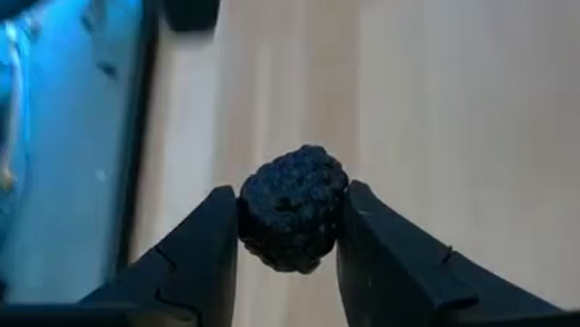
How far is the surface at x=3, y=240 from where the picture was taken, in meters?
The depth is 2.506 m.
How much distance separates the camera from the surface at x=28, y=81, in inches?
110.0 in.
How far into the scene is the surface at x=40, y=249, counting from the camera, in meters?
The surface at x=40, y=249 sits about 2.234 m away.
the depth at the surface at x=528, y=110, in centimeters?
Roughly 26.2 cm from the viewpoint.
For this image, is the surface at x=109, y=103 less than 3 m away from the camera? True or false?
True.
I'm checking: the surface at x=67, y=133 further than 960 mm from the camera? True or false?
True.
